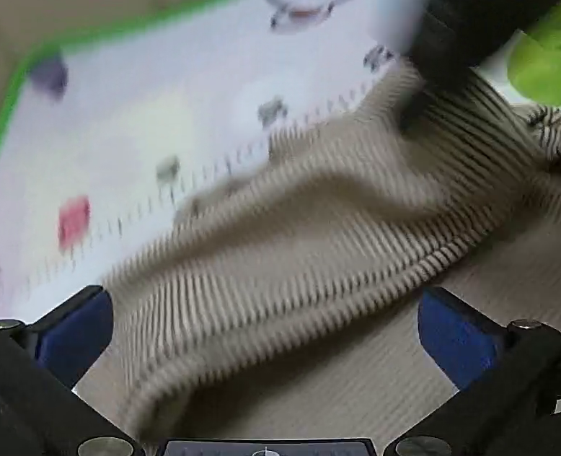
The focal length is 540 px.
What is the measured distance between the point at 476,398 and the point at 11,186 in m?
0.542

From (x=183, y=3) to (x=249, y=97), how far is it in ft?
0.743

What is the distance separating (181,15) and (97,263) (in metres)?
0.342

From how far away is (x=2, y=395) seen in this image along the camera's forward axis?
74 mm

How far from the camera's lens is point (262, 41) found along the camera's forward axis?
54.4cm

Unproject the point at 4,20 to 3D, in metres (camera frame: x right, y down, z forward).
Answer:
(-0.309, -0.225, 0.516)

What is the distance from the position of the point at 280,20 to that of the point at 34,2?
11.05 inches

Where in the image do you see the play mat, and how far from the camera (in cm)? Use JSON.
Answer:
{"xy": [147, 112], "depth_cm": 53.3}

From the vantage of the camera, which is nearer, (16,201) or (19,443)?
(19,443)

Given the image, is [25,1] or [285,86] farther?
[25,1]

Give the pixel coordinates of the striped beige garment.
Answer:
(334,236)

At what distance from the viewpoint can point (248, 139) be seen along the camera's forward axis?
1.377ft

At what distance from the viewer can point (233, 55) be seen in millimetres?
546

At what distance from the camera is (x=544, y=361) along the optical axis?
0.281ft

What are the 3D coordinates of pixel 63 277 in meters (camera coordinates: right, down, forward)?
(-0.171, 0.042, 0.407)

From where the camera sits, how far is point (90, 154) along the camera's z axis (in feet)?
1.712

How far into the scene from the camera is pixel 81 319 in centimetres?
12.3

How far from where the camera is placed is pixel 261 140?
0.410 metres
